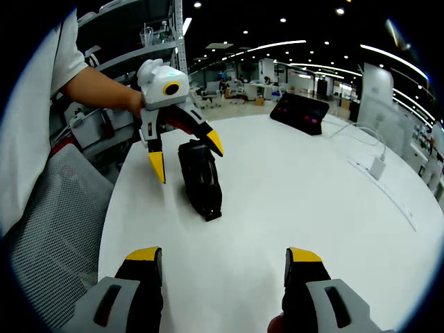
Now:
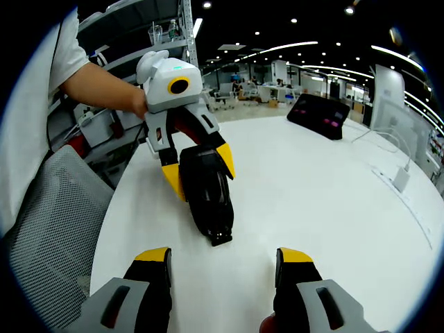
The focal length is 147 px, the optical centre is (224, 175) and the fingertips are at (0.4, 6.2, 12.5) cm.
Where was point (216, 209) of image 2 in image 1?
[208, 190]
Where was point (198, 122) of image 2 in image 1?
[188, 115]
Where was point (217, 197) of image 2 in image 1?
[209, 180]
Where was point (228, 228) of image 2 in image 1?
[219, 205]
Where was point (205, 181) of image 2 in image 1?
[200, 167]
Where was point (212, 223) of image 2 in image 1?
[206, 201]
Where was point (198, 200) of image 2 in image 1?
[193, 182]
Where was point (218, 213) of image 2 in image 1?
[211, 193]
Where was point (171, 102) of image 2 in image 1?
[164, 101]
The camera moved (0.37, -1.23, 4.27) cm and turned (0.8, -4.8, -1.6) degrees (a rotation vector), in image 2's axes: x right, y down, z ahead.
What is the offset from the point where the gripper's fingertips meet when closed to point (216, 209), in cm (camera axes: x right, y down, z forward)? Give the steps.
Same point in image 1: (208, 190)
Lens distortion: too large to triangulate
Depth by eye: about 14.8 cm
Right of the camera = (x - centre x) * depth / focal length = (216 - 224) * 14.8 / 147 = -0.8 cm
Down from the camera = (y - centre y) * depth / focal length = (209 - 175) * 14.8 / 147 = 3.4 cm
From the fingertips = (right, down, depth) - fingertips = (-0.8, 3.4, 14.8) - (0.4, 6.2, 12.5) = (-1.2, -2.8, 2.3) cm
Between the fingers? no
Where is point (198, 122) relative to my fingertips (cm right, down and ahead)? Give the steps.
Same point in image 1: (188, 115)
Lens distortion: small
Corrected for the turn = (188, 115) rotated by (-0.8, 4.8, 1.6) degrees = (203, 118)
Parallax in x = 203 - 198 = 5 px, too small to triangulate
Depth by eye: about 19.7 cm
Right of the camera: about -3.7 cm
Down from the camera: about -7.6 cm
From the fingertips = (right, down, depth) - fingertips = (-3.7, -7.6, 19.7) - (0.4, 6.2, 12.5) = (-4.1, -13.8, 7.2) cm
Between the fingers? no
